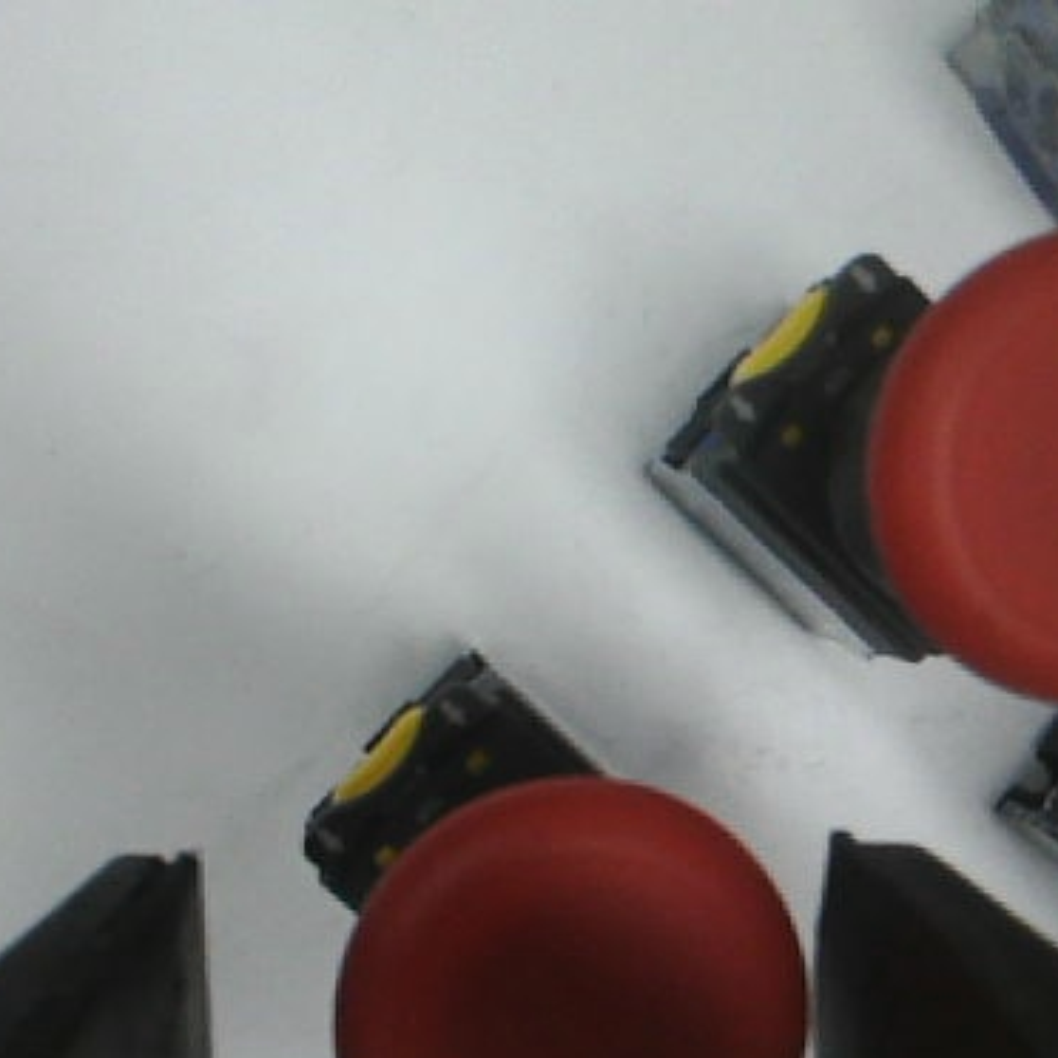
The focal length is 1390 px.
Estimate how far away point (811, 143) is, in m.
0.18
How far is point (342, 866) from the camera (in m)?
0.14
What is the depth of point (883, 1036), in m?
0.11
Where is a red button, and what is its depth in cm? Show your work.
Position in the image: (573, 1002)
Edges: (337, 1015), (806, 1015)
Apparent size = 806 − 337 = 469 px
True size ≈ 3.8 cm
Distance = focal length × true size ÷ apparent size = 1390 × 3.8 ÷ 469 = 11.3 cm
